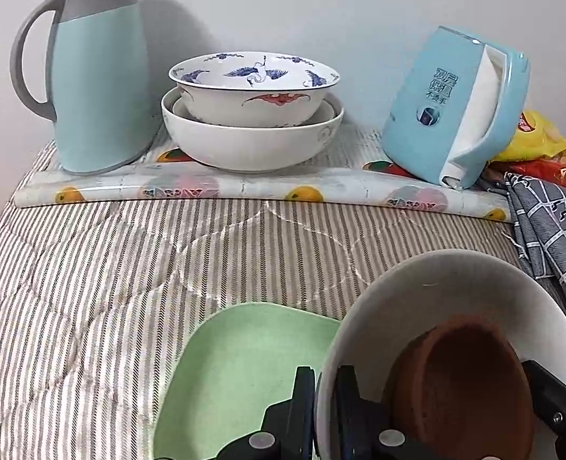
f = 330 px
> From where the camera sits, does the white bowl at pixel [456, 295] lie nearer than point [111, 381]?
Yes.
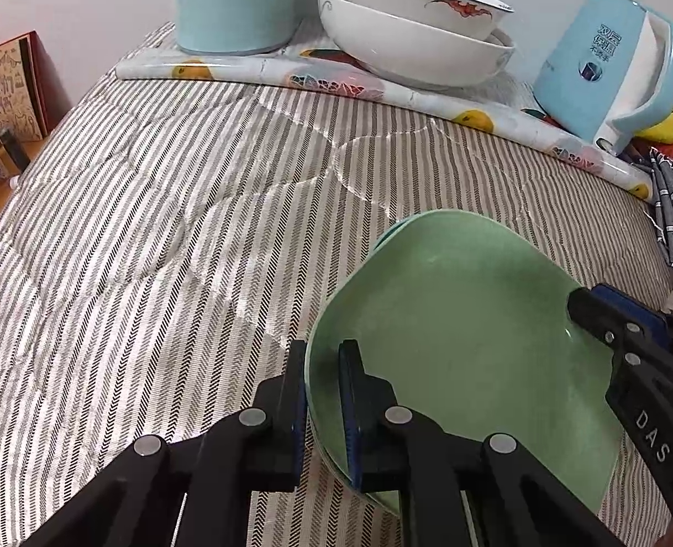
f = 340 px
> From where the camera sits, does the striped quilt at pixel [151, 240] lie nearer than point [94, 485]?
No.
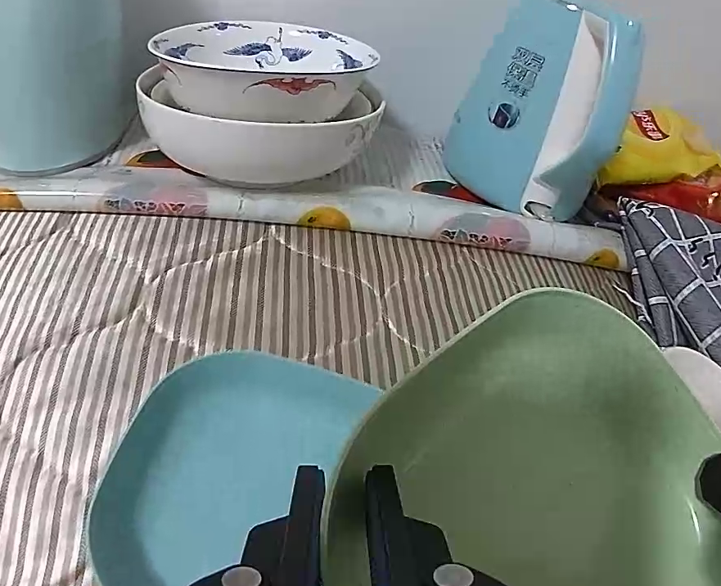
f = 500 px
> From where the camera sits, does the blue plate at pixel [219, 448] lie nearer than the teal thermos jug at pixel [48, 38]?
Yes.
